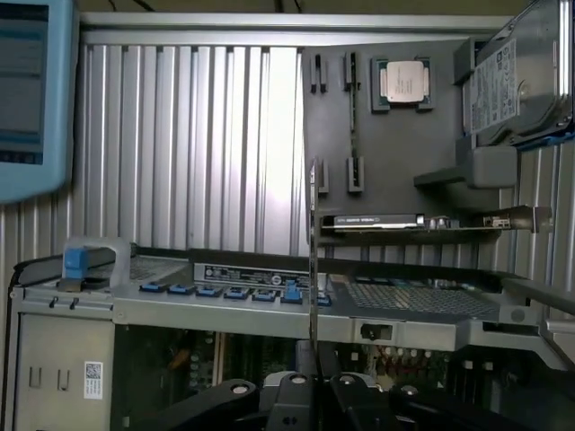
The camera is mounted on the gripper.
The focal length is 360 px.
How far is the grey parts tray near (395, 143) from me, looking through this camera (millimetres)? A rough figure will do. Answer in a sentence.
The distance between the lens and the grey parts tray near (395, 143) is 376 millimeters.
The hard drive near (521, 72) is how far from the camera (millimetres)? A rough figure will do. Answer in a sentence.
Judging by eye, the hard drive near (521, 72) is 267 millimeters from the camera.
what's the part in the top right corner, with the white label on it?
a hard drive
What's the depth to the spot at (308, 311) (millimetres)? A rough figure will do. Answer in a sentence.
Measured from the camera, the spot at (308, 311) is 232 millimeters away.
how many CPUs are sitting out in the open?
one
What distance separates the loose CPU near (402, 83) from the camera (millimetres)? A rough figure will do. Answer in a sentence.
Measured from the camera, the loose CPU near (402, 83) is 362 millimeters away.
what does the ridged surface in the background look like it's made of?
metal
